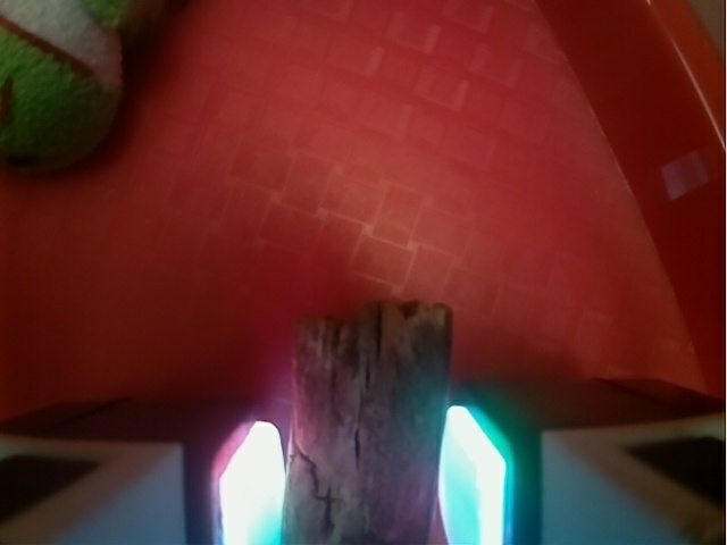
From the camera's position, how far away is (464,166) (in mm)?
56

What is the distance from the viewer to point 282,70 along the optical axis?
2.14 inches

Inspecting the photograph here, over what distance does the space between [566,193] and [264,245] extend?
0.155 ft

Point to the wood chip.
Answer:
(366, 427)

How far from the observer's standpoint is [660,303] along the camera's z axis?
5.8 centimetres

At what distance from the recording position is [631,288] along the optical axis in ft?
0.190

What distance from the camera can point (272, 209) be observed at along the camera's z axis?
5.5 cm

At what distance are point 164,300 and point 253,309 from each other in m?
0.013

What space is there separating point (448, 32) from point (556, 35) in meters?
0.018

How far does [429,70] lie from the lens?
0.183 feet

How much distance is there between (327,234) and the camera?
2.17 inches

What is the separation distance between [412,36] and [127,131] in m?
0.045

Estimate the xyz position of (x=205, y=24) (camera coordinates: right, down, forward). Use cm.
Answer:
(-2.1, -3.8, 5.3)

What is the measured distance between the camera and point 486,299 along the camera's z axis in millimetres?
57

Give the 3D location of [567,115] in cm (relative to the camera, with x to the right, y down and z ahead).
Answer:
(3.5, -2.6, 5.7)
